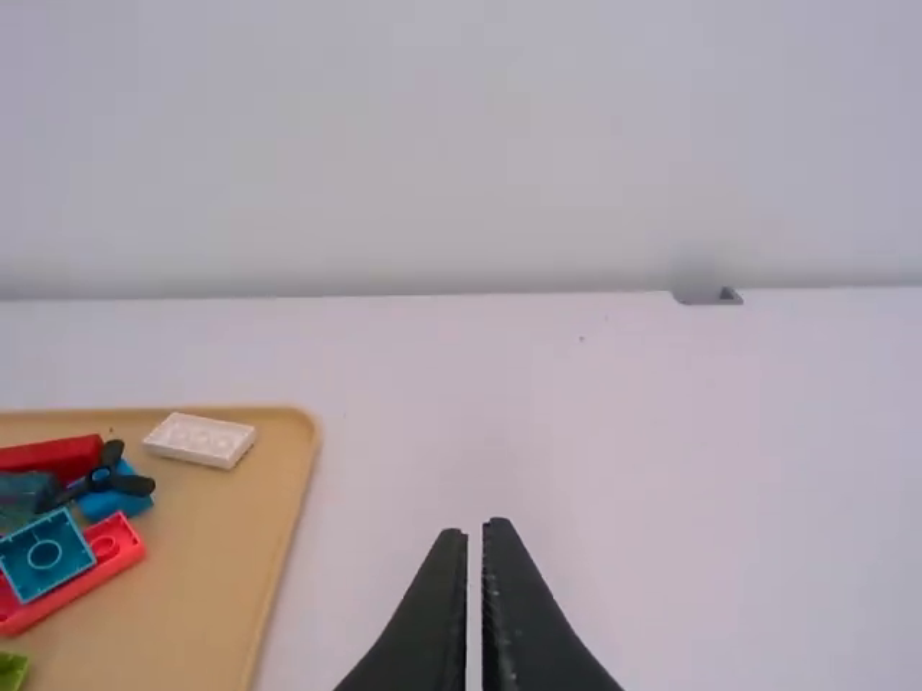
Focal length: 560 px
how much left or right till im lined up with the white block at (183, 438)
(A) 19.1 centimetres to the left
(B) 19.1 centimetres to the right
A
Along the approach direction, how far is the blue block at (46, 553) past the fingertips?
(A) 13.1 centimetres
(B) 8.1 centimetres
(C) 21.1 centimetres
A
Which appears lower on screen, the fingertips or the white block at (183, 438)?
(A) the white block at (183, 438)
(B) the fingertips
B
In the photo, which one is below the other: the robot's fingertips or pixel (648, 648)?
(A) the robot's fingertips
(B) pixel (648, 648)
B
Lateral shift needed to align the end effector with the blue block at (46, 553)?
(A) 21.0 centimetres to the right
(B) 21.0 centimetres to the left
B
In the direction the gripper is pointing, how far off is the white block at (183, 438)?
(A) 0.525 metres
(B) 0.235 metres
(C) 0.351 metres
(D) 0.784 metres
B
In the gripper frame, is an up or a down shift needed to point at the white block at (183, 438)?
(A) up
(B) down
B
